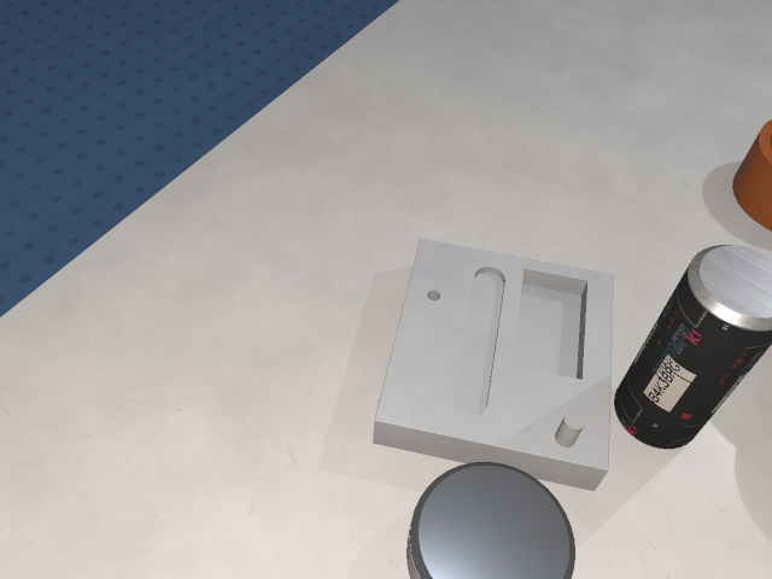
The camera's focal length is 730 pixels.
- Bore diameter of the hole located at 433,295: 8 mm
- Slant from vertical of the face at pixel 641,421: 0 degrees
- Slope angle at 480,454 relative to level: 90 degrees
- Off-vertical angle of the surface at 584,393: 90 degrees
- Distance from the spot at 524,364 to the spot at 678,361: 105 mm
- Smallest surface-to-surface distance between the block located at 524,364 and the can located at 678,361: 9 mm
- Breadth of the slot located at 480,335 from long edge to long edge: 20 mm
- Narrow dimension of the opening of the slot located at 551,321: 43 mm
